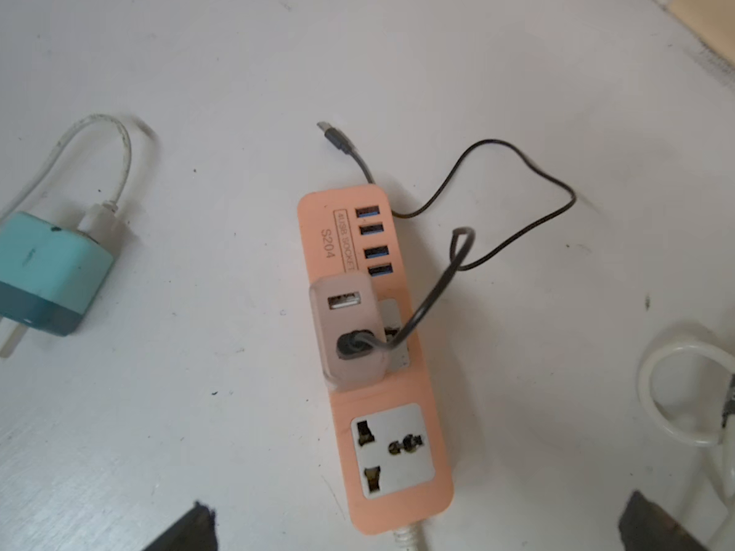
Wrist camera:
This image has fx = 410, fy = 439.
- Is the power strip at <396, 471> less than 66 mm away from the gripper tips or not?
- No.
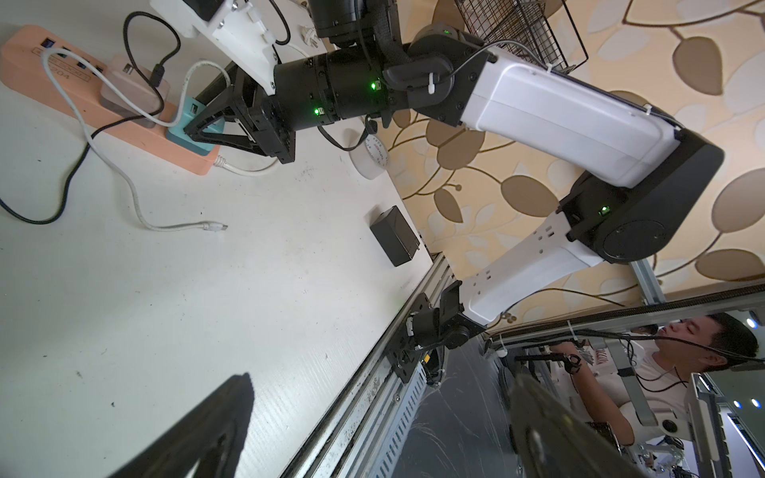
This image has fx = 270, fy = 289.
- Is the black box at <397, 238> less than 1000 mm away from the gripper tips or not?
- Yes.
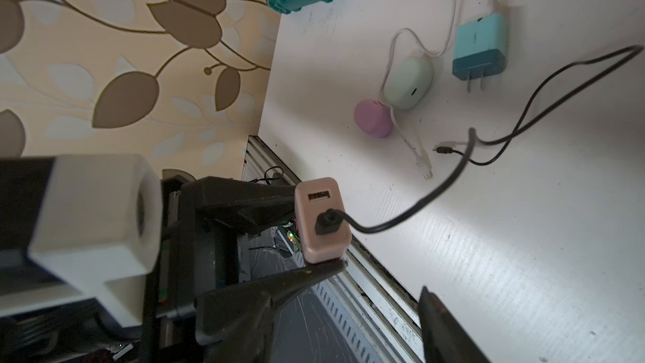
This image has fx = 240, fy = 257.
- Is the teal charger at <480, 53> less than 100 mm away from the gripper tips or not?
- No.
